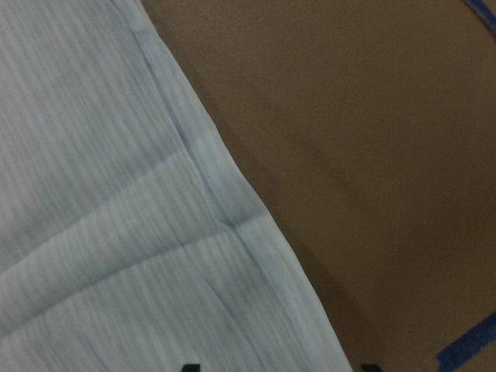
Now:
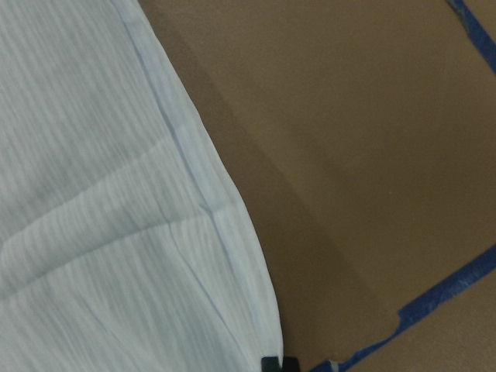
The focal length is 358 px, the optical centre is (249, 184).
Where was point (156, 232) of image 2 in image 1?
[169, 258]
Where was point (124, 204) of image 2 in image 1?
[131, 229]
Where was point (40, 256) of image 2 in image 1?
[37, 291]
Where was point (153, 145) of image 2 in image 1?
[163, 161]
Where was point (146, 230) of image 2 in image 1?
[157, 256]
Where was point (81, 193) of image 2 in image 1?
[83, 218]
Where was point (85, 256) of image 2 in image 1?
[88, 290]
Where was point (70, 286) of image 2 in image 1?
[72, 325]
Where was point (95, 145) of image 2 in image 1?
[98, 164]
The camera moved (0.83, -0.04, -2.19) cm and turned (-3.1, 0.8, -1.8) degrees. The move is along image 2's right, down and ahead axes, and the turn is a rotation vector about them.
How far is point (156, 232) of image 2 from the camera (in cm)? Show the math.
In image 1: (169, 258)
Lens distortion: small
With the camera's turn undone = (169, 258) rotated by (3.1, -0.8, 1.8) degrees = (163, 236)
Parallax in x = 163 − 156 = 7 px, too small to triangulate
Depth by eye ≈ 18.8 cm
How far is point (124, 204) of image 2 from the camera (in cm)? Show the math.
In image 1: (131, 229)
Lens distortion: small
With the camera's turn undone = (131, 229) rotated by (3.1, -0.8, 1.8) degrees = (125, 206)
Parallax in y = 206 − 204 = 2 px, too small to triangulate
Depth by eye ≈ 18.9 cm
